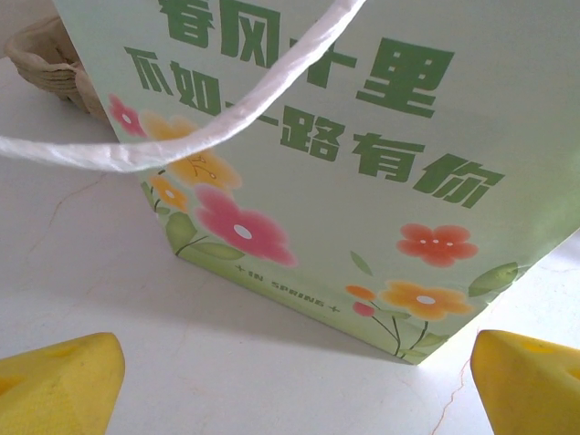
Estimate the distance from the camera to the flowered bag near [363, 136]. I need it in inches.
4.5 inches
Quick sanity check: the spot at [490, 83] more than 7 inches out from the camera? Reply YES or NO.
NO
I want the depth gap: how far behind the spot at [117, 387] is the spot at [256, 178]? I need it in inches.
2.5 inches
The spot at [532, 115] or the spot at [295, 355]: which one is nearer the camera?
The spot at [532, 115]
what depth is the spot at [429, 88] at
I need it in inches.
3.6 inches
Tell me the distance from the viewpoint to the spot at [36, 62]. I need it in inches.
13.9 inches
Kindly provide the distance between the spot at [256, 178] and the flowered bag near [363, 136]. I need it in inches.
2.3 inches
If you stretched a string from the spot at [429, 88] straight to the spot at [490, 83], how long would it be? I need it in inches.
0.6 inches
